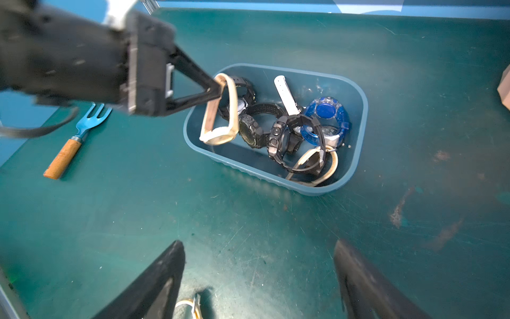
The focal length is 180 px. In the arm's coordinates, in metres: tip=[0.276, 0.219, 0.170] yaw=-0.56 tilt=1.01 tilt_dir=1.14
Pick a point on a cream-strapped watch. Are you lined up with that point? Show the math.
Cream-strapped watch: at (220, 135)
Going straight down, the gripper lands at: (279, 262)
Offset right in the picture ≈ -0.061 m
Offset up in the picture ≈ 0.133 m
Picture right, in the arm's axes = (cos(yaw), sin(yaw)) = (cos(-0.56), sin(-0.56)) = (0.847, -0.531)
Picture up, in the arm's axes = (-sin(yaw), cos(yaw)) = (0.531, 0.847)
Move = offset right * picture right + offset up * picture up = -0.061 * (0.847, -0.531) + 0.133 * (0.531, 0.847) = (0.019, 0.145) m
Target = tip + move = (0.276, 0.219) + (0.019, 0.145) = (0.295, 0.364) m
Length of the move = sqrt(0.019^2 + 0.145^2) = 0.146 m
Lined up (within 0.02 m)? 0.146 >= 0.02, so no
